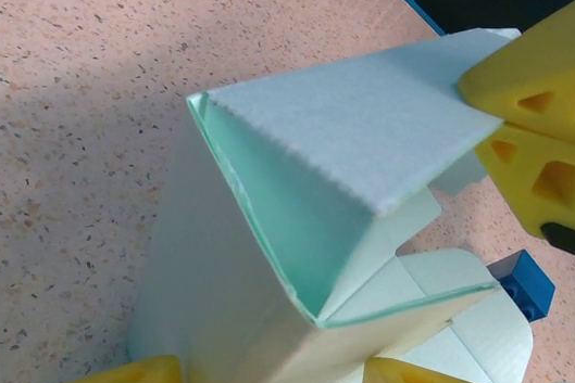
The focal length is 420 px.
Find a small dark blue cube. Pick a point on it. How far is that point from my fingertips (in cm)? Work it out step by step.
Where the fingertips would meet: at (272, 378), depth ≈ 9.3 cm
Small dark blue cube: at (526, 283), depth ≈ 25.4 cm
Ahead = object depth - fingertip depth = 25.4 - 9.3 = 16.1 cm
Right of the fingertips ≈ 15.6 cm
Down from the fingertips ≈ 0.3 cm
Total distance = √(ahead² + right² + down²) = √(16.1² + 15.6² + 0.3²) = 22.4 cm
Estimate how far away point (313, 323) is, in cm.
6.1
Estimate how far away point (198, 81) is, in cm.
23.1
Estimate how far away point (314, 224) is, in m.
0.063
